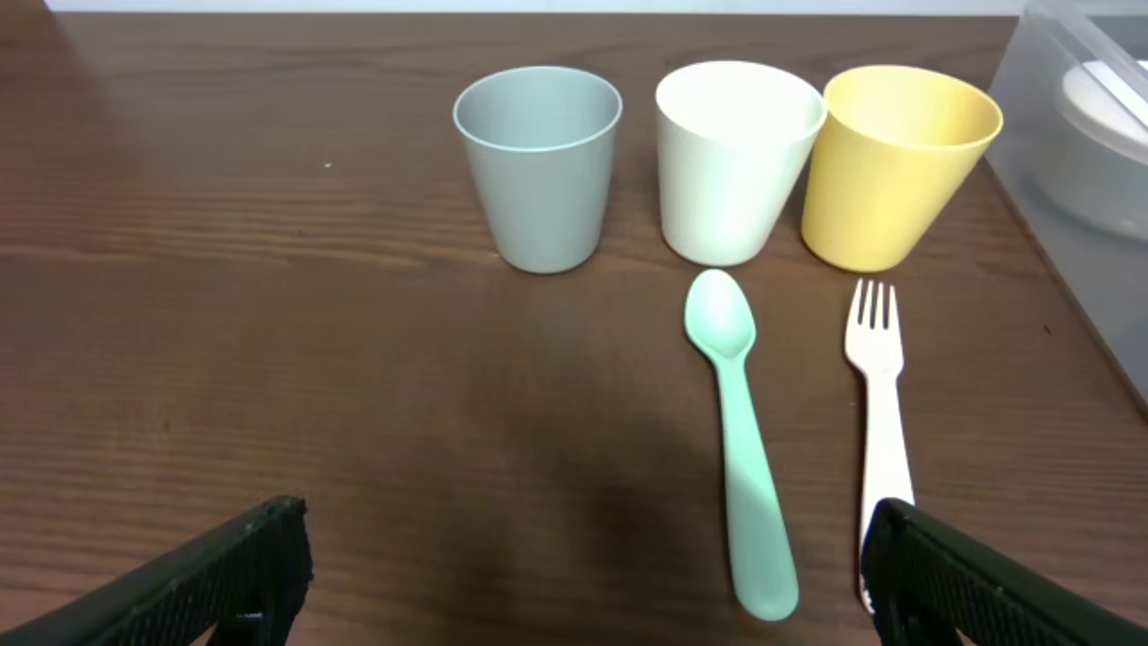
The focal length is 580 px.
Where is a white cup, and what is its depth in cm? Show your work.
Location: (739, 108)
Opposite edges: (741, 61), (741, 261)
Span in the image = 261 - 61 = 200 px
Physical span ≈ 10.0 cm
Distance from the camera = focal length × physical span / span in the image = 580 × 10.0 / 200 = 29.0 cm
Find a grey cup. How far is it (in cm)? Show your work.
Location: (535, 113)
Opposite edges: (538, 67), (538, 271)
Span in the image = 271 - 67 = 204 px
Physical span ≈ 10.2 cm
Distance from the camera = focal length × physical span / span in the image = 580 × 10.2 / 204 = 29.0 cm
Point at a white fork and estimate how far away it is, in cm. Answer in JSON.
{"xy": [874, 356], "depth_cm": 26.9}
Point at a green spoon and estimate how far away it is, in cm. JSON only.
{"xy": [720, 316], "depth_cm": 28.1}
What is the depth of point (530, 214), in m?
0.273
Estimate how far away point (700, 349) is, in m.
0.270
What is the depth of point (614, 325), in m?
0.289
